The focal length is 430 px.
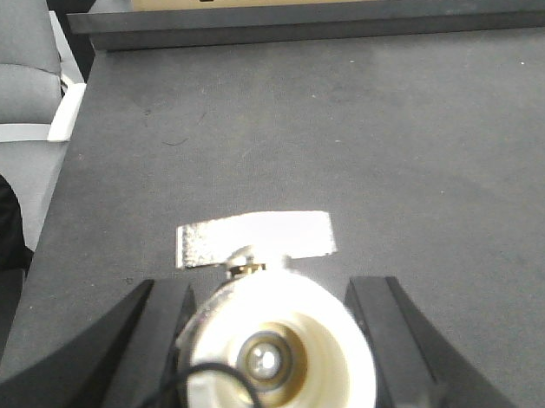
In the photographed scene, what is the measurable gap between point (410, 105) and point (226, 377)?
704 mm

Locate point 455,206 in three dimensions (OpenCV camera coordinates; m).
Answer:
(0.245, 0.003, 0.587)

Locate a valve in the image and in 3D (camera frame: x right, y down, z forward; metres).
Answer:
(281,337), at (0.002, 0.031, 0.102)

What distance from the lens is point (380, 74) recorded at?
77.0 centimetres

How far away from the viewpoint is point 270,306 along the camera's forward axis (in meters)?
0.10

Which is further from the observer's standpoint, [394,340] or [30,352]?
[30,352]

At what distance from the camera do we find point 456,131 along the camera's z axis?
0.68 m

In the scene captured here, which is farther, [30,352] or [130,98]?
[130,98]

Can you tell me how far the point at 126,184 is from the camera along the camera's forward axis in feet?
2.04

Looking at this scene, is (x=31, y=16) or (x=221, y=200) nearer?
(x=221, y=200)

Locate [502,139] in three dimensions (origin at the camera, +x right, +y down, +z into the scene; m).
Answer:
(0.353, -0.099, 0.668)

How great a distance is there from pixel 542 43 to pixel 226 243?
899 mm

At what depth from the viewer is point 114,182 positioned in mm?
620

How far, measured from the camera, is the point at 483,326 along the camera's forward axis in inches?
18.95

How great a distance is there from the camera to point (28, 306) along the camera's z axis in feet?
1.60

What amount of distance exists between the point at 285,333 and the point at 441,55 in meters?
0.83

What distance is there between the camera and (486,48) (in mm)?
813

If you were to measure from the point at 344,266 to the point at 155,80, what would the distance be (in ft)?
1.60
